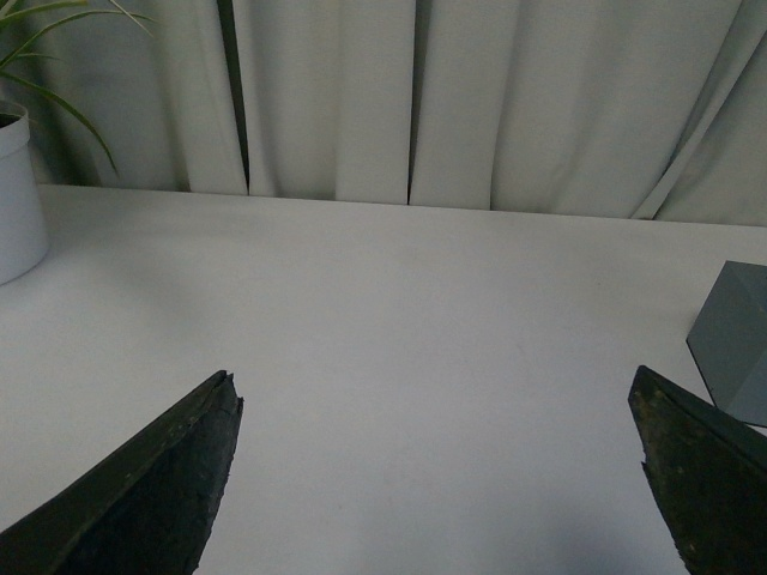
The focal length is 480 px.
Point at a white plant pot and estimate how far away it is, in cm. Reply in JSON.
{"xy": [18, 198], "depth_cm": 41.1}
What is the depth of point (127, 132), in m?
0.563
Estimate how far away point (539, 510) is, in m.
0.294
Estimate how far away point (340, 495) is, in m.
0.293
